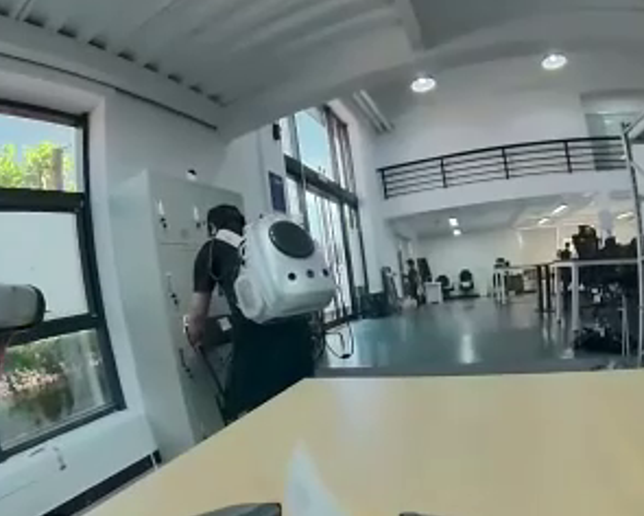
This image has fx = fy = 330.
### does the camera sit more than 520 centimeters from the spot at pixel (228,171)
no

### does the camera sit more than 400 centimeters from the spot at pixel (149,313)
no

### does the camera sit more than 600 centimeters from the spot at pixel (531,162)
no

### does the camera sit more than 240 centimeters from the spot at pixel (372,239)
yes

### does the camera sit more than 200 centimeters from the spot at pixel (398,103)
yes

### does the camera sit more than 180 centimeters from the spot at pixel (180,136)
yes

